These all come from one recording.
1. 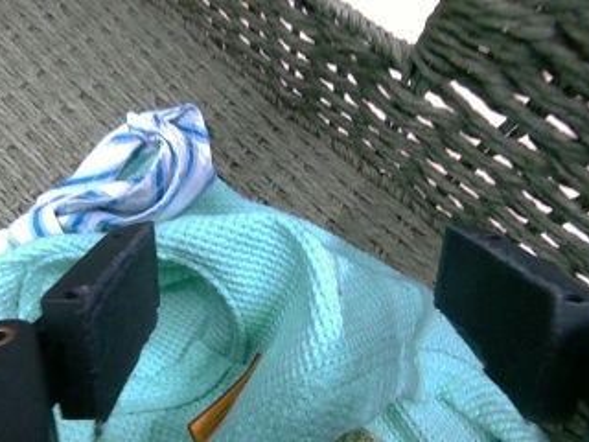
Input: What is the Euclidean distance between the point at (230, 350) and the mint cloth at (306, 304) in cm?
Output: 4.8 centimetres
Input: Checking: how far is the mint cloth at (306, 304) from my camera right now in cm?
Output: 10.1 centimetres
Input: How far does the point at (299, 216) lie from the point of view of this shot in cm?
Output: 17.0 centimetres
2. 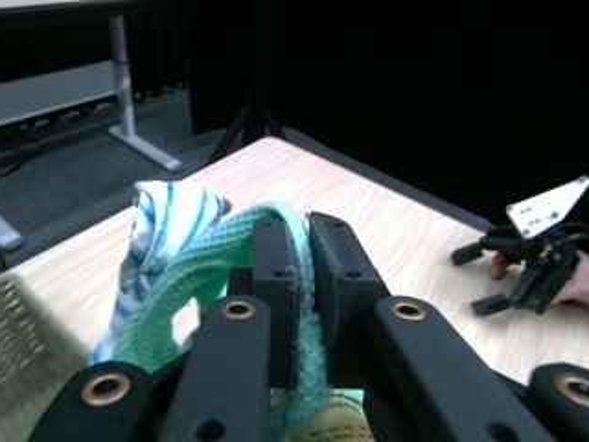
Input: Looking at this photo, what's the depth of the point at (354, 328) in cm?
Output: 8.3 centimetres
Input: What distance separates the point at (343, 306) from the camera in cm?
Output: 8.2 centimetres
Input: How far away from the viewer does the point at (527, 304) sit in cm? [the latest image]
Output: 47.5 centimetres
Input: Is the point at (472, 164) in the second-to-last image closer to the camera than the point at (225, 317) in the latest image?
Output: no
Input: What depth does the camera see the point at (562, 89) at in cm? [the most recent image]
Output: 94.0 centimetres
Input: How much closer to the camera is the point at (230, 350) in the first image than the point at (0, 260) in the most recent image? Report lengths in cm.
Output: 110.4 centimetres
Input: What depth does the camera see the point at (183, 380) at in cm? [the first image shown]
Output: 13.6 centimetres
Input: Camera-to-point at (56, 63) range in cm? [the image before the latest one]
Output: 18.5 centimetres
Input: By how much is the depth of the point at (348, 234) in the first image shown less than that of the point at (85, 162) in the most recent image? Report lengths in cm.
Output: 156.2 centimetres
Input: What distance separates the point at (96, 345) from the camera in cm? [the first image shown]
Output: 6.4 centimetres
